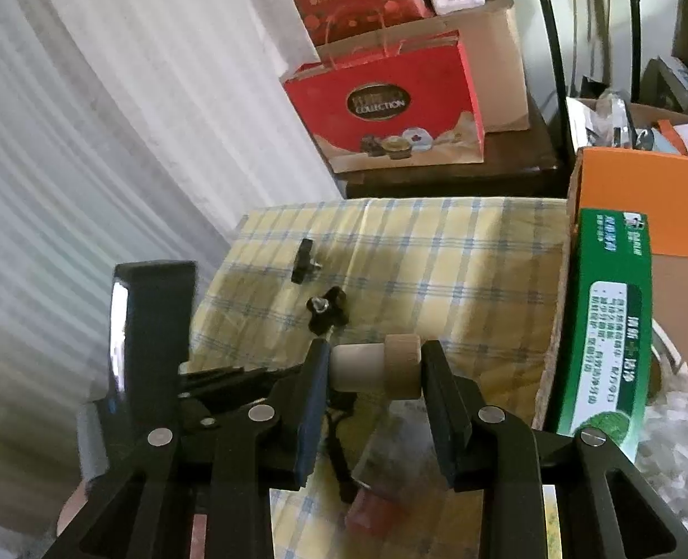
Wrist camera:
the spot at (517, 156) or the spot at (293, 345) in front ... The spot at (293, 345)
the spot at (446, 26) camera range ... 443 mm
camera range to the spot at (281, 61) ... 578 mm
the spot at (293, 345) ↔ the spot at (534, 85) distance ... 914 mm
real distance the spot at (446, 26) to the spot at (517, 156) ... 269 mm
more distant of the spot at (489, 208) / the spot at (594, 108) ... The spot at (594, 108)
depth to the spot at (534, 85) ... 726 mm
